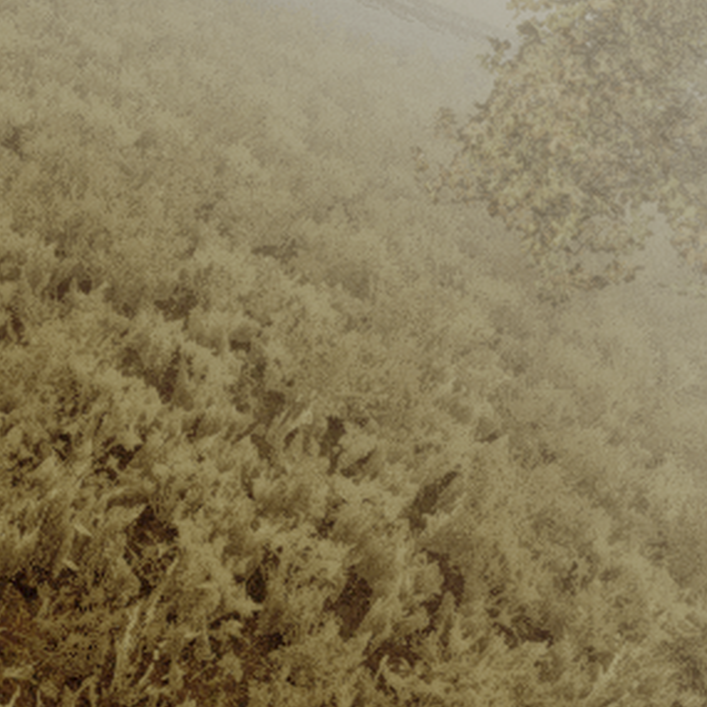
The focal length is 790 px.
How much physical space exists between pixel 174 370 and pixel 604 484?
3.38 m

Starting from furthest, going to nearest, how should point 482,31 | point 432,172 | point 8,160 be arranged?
1. point 482,31
2. point 432,172
3. point 8,160

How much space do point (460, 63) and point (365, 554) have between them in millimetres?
12830

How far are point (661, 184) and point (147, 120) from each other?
524 centimetres

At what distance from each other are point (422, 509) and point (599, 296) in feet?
15.5

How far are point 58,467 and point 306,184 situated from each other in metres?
4.99

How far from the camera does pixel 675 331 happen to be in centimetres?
993

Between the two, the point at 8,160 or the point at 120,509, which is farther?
the point at 8,160

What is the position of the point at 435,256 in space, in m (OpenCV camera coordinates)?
(0.84, -1.08, 8.55)

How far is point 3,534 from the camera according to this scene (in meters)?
3.69

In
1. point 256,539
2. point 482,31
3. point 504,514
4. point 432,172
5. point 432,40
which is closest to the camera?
point 256,539

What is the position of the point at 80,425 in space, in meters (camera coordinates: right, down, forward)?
(-1.57, 0.38, 4.56)

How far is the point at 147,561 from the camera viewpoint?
4176 mm

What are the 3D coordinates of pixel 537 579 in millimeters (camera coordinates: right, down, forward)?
(1052, 1266, 5246)

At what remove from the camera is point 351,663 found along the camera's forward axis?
434cm

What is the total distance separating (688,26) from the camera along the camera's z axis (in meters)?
7.80

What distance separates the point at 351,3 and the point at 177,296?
38.1 feet

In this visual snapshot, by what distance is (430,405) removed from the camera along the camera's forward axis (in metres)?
6.03

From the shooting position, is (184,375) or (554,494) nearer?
(184,375)

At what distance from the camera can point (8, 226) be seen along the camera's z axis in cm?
524

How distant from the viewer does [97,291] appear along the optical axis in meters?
5.44

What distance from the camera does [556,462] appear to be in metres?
6.57

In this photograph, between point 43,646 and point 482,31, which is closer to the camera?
point 43,646
